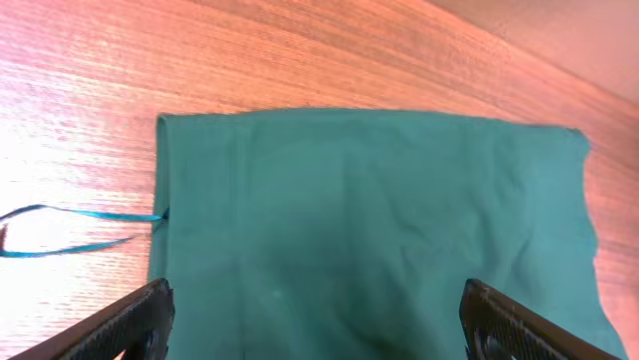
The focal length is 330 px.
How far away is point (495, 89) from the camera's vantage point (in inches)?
14.21

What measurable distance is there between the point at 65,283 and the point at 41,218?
0.037m

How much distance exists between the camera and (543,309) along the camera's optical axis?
32.2 cm

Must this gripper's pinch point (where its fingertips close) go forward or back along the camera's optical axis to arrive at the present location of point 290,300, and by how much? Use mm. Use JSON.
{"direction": "forward", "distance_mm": 123}

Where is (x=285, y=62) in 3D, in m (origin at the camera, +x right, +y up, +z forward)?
(-0.028, 0.093, 0.255)

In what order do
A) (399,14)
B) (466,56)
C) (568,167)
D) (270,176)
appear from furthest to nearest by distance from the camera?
(568,167) > (466,56) > (399,14) > (270,176)

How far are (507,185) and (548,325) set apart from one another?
310 mm

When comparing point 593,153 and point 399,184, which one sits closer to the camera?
point 399,184

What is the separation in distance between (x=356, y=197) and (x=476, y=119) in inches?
6.86

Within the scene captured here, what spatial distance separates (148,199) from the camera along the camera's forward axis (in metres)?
0.195

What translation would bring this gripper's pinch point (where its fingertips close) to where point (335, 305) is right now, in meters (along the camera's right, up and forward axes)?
(0.012, -0.055, 0.136)

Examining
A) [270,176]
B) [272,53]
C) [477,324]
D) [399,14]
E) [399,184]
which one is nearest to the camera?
[477,324]

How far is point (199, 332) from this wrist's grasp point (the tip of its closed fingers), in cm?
13.3

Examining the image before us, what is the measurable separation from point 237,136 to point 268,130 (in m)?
0.023

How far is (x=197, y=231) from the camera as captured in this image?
8.00 inches

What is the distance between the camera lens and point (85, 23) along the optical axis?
0.200m

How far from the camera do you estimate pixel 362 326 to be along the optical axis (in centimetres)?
23.7

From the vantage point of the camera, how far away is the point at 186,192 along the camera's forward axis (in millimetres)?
205

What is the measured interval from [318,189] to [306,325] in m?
0.095

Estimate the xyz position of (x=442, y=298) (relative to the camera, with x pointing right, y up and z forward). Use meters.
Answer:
(0.103, -0.099, 0.272)

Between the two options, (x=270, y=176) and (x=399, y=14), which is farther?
(x=399, y=14)

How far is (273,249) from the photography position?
22.0 cm

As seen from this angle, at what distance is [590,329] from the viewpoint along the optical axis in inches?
13.63

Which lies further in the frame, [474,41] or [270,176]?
[474,41]

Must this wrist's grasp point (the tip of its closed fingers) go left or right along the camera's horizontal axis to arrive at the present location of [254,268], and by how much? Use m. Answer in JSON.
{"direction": "left", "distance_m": 0.043}

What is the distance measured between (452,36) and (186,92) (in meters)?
0.284

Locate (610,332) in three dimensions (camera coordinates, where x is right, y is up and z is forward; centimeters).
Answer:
(32.4, -16.9, 35.9)
